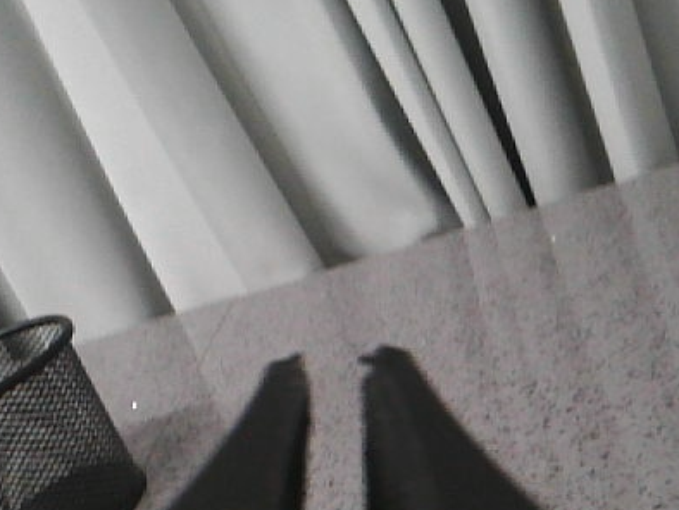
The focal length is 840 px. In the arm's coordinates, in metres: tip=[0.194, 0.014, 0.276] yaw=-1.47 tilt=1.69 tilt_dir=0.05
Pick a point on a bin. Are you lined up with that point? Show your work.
Bin: pixel (16, 447)
Where the gripper would land if lowered straight down: below the picture
Gap right in the picture ≈ -0.196 m
Gap up in the picture ≈ 0.250 m
Picture right, in the arm's axes = (cos(yaw), sin(yaw)) = (cos(-1.47), sin(-1.47)) = (0.101, -0.995)
Picture up, in the arm's axes = (-sin(yaw), cos(yaw)) = (0.995, 0.101)
Move = gap right * picture right + gap up * picture up = -0.196 * (0.101, -0.995) + 0.250 * (0.995, 0.101) = (0.229, 0.220) m
Goal = tip + move = (0.194, 0.014) + (0.229, 0.220) = (0.423, 0.234) m
Distance to move = sqrt(0.229^2 + 0.220^2) = 0.318 m
Lined up (within 0.02 m)? 0.318 >= 0.02, so no
